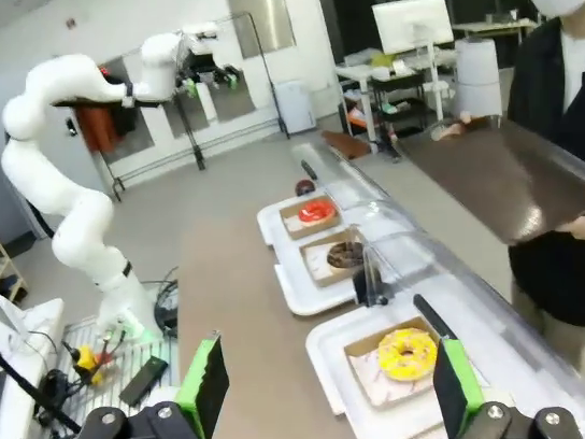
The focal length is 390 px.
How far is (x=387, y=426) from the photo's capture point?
0.49 m

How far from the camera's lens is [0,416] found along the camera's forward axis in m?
0.75

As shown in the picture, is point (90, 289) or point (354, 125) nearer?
point (90, 289)

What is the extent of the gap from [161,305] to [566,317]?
1065 millimetres

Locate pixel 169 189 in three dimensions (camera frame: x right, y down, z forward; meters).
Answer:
(-1.272, -0.311, 3.904)

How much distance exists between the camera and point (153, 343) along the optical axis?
3.229 ft

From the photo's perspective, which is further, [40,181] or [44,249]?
[44,249]

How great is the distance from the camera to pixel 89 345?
1.00 metres

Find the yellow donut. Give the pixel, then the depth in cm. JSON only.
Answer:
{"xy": [407, 353], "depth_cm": 57.3}

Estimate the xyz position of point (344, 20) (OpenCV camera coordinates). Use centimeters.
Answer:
(54.7, -217.5, 388.0)

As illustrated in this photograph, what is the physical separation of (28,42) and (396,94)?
12.568ft

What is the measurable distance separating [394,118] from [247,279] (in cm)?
267.9

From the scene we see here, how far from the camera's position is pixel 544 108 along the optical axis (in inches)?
20.92

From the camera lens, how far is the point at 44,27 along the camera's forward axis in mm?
3177

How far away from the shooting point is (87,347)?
912mm

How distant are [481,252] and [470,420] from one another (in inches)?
83.46

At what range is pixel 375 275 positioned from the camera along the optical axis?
629 mm

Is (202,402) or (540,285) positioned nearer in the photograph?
(202,402)
